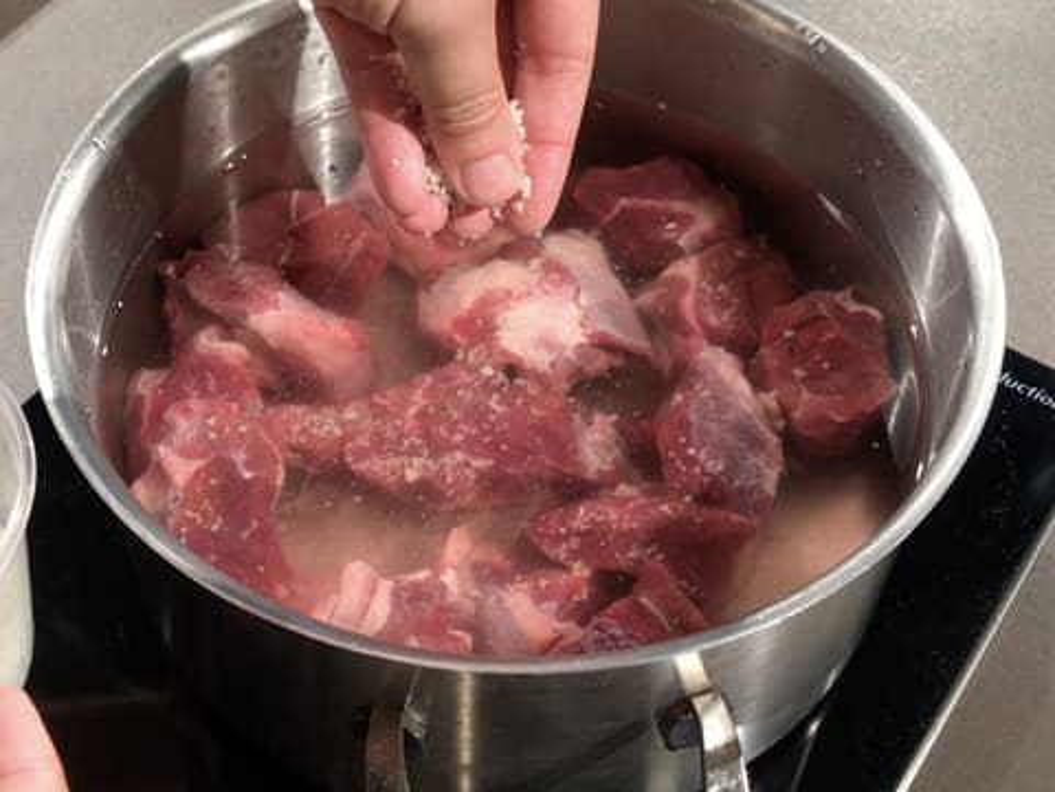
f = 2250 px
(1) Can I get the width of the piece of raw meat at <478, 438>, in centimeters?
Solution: 4.1 cm.
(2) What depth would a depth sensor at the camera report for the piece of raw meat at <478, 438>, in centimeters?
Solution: 65.9 cm.
